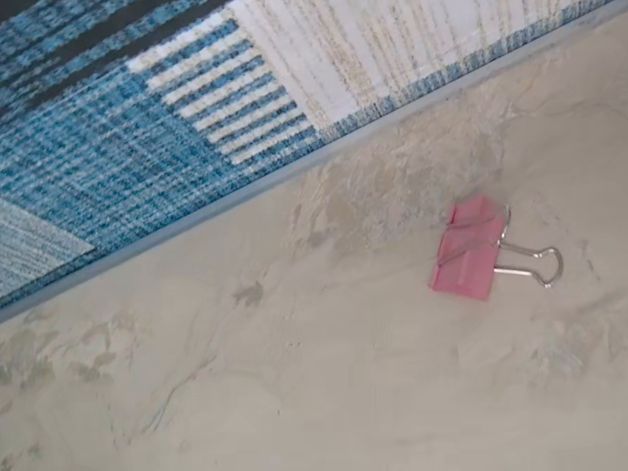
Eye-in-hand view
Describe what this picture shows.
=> A pink binder clip with silver wire handles lies on a beige, marbled surface beside a blue, white and dark patterned fabric-like item.
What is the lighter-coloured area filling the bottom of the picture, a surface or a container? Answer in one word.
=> Surface
Report the depth value at the spot at pixel <28, 253>. Reply in plain English.
=> 43.1 centimetres, roughly.
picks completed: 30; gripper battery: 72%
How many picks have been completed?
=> 30 picks
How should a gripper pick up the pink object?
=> Grasp it gently across its pink body, keeping clear of the loose wire handles.
